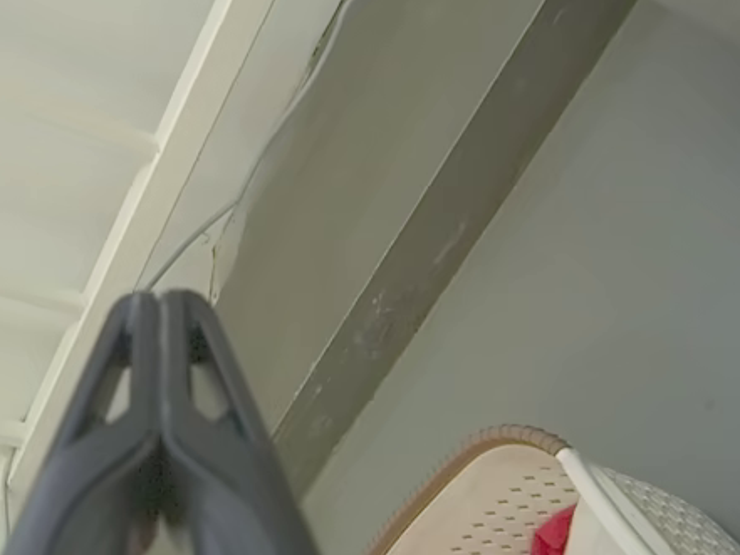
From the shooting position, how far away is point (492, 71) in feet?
2.23

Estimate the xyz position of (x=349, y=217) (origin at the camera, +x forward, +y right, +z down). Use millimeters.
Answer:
(784, -18, -56)

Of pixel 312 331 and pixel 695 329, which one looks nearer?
pixel 695 329

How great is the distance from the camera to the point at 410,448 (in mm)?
740

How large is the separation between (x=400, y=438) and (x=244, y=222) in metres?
0.35

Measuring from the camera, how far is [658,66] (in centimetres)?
64.1

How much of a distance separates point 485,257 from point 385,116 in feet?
0.53

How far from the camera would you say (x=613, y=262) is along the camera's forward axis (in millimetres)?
632

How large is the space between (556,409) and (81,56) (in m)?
0.64

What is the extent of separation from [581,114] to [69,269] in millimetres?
643

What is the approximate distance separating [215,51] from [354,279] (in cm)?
23.7

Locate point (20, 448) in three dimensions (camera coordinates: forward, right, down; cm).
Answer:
(87.2, -38.3, 19.7)

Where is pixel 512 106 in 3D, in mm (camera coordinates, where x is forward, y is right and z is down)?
(694, 108, -134)

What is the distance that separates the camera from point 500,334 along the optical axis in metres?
0.69

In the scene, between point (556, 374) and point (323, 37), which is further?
point (323, 37)

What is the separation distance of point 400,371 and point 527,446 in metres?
0.30

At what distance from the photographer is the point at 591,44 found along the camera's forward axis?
68.6 cm

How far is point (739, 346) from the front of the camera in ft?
1.80

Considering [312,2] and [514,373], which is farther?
[312,2]

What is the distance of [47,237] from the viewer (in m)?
0.99

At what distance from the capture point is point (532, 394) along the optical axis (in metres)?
0.66
